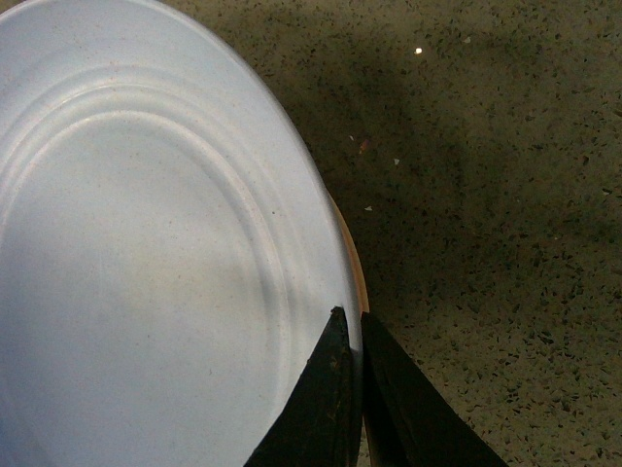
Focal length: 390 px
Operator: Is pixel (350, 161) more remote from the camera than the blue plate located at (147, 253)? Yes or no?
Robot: yes
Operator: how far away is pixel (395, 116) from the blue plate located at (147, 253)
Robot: The distance is about 12.4cm.
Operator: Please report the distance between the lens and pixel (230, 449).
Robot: Estimated at 12.3cm.
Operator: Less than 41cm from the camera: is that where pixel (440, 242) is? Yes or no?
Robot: yes
